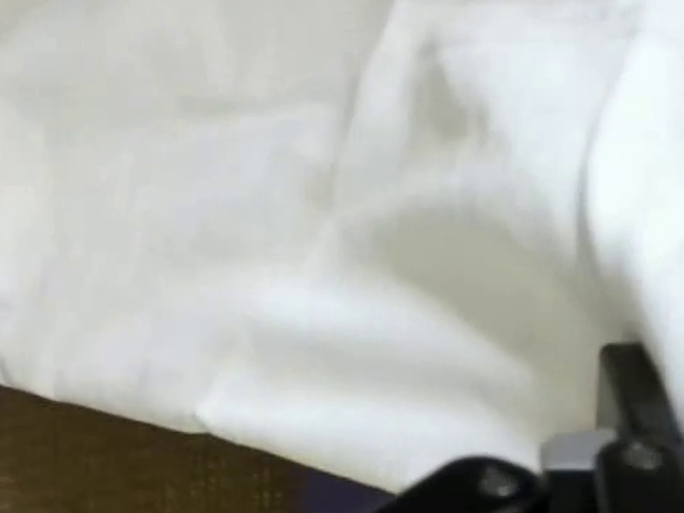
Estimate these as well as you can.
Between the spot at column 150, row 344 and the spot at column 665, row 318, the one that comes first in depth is the spot at column 665, row 318.
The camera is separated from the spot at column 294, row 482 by 33 cm.
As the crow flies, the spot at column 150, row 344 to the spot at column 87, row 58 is 11 cm.
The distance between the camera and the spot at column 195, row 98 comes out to 35 cm.
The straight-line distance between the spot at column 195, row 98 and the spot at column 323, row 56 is 5 cm.
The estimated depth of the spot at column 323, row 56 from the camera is 32 cm.
